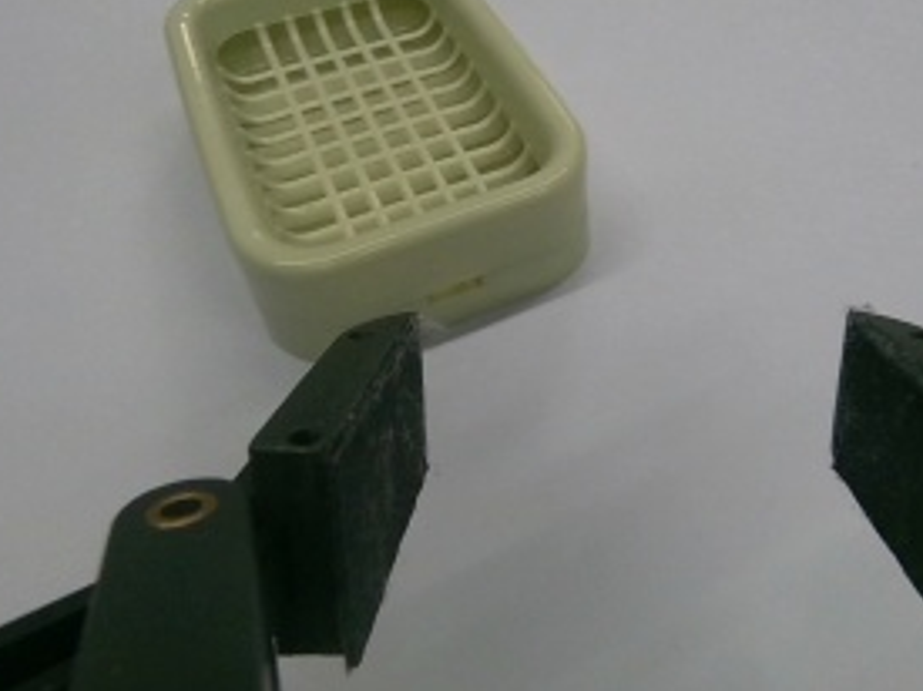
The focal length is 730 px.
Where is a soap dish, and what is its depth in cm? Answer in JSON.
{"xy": [387, 132], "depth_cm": 19.6}
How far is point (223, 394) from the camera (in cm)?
16.8
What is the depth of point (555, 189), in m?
0.16
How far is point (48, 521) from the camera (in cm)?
15.0
